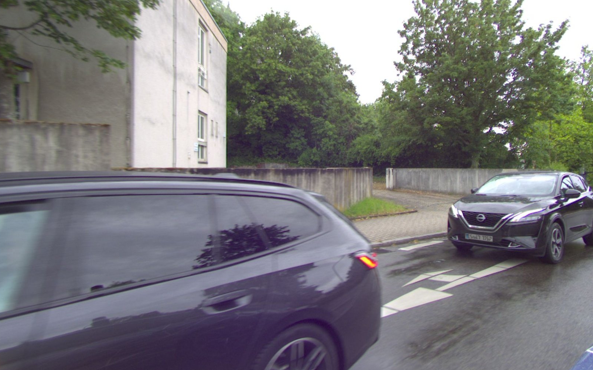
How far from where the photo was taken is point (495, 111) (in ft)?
70.1

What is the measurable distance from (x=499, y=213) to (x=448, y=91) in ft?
50.3

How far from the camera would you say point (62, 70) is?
11.2 m

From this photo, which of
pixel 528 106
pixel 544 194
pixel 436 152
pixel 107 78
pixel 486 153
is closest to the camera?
pixel 544 194

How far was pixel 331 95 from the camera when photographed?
3692 cm

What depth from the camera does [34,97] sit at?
1131 cm

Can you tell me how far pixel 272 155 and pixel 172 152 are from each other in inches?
883

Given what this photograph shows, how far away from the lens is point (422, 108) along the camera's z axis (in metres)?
22.9

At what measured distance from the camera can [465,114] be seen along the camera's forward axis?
20434mm

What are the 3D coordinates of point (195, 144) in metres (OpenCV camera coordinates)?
(-4.76, -1.84, 17.39)

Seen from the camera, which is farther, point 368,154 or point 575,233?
point 368,154

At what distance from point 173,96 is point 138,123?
335cm

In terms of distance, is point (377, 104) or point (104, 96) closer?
point (104, 96)

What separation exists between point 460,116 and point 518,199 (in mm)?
16545

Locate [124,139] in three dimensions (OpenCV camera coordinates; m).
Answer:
(-5.27, -1.36, 11.30)

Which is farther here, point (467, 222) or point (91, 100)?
point (91, 100)

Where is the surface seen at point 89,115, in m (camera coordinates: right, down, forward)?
(-6.34, -2.07, 11.28)

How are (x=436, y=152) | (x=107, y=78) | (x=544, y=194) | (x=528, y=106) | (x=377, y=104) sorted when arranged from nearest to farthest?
(x=544, y=194) < (x=107, y=78) < (x=528, y=106) < (x=436, y=152) < (x=377, y=104)

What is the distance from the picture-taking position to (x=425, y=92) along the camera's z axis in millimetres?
22815

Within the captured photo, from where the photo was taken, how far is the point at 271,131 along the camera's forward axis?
36431 millimetres

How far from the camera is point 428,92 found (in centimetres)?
2099

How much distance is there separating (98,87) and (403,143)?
22.2m

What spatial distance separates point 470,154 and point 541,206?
23232 millimetres
